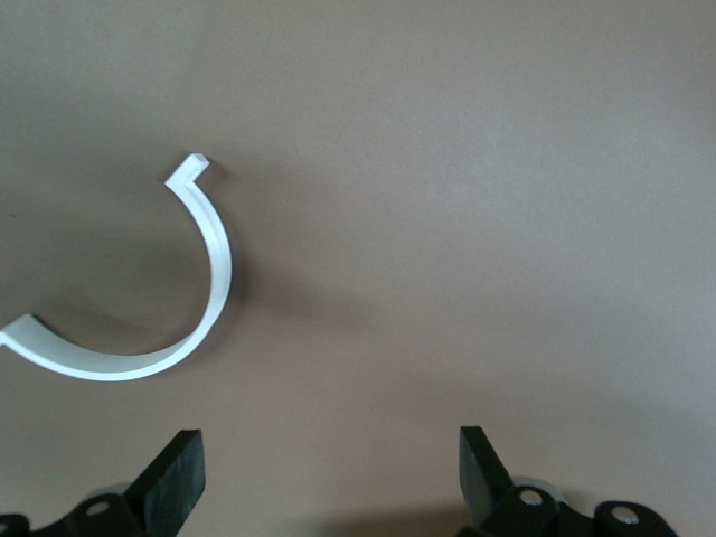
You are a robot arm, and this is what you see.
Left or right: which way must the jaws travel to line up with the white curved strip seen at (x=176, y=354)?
left
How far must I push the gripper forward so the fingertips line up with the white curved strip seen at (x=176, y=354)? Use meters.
0.139 meters
